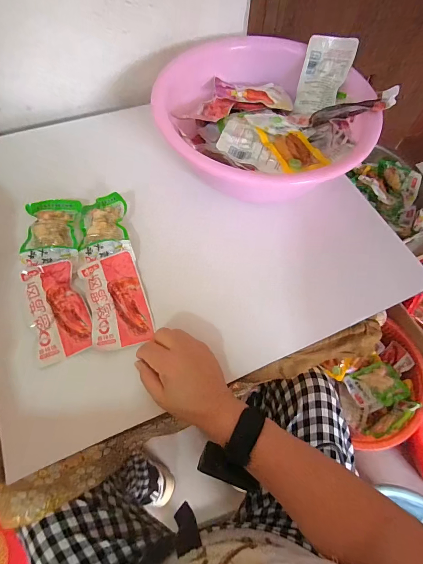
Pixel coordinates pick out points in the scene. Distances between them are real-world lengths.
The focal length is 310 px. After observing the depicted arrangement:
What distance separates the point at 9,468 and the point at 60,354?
12.8cm

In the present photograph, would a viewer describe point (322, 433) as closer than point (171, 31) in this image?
Yes

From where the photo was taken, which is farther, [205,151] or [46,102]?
[46,102]

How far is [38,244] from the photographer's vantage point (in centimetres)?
44.2

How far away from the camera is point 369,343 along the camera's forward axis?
416 millimetres

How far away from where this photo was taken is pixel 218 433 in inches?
12.97

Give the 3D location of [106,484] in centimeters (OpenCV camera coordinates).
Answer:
(-14.7, 28.3, 42.9)

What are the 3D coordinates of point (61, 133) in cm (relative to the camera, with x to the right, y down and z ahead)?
(-26.0, -25.8, 53.2)

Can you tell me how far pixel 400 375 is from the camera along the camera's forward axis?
82.9 cm

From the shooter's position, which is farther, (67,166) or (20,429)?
(67,166)

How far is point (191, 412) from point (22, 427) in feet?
0.65

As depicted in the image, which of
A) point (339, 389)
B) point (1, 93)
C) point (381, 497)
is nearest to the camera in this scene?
point (381, 497)

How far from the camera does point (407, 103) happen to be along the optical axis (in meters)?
1.15

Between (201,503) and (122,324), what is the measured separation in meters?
0.60

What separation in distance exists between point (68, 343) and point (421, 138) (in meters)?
1.57

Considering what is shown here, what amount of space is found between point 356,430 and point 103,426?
673mm

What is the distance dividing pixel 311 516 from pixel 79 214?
0.47 metres

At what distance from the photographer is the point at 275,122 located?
0.49 m

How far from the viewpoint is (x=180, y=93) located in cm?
53.1

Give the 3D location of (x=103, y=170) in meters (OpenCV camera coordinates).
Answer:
(-0.184, -0.190, 0.523)

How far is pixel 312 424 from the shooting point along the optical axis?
435 mm

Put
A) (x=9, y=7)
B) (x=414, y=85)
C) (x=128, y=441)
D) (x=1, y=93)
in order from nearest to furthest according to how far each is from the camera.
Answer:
(x=128, y=441) < (x=9, y=7) < (x=1, y=93) < (x=414, y=85)

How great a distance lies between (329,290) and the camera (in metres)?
0.52
